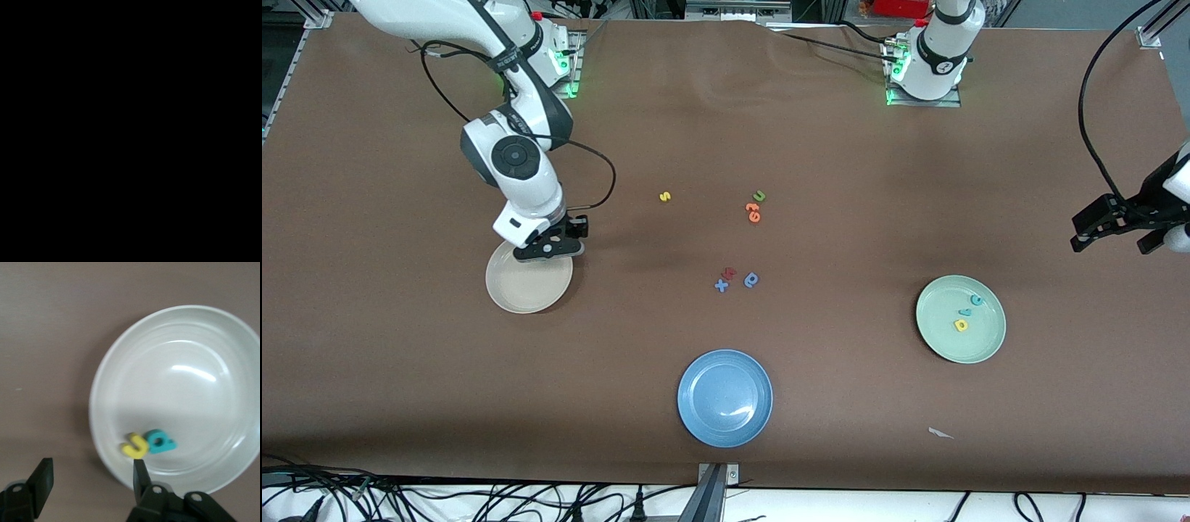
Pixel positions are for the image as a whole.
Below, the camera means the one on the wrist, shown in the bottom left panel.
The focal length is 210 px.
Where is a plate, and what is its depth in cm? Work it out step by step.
Position in the image: (188, 349)
Endpoints: (169, 486), (199, 306)
Apparent size = √((199 - 169)² + (486 - 306)²) = 182 px
True size ≈ 19.2 cm
Depth = focal length · true size / apparent size = 210 · 19.2 / 182 = 22.2 cm
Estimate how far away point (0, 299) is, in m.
0.197
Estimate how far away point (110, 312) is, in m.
0.212
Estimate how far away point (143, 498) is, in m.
0.105
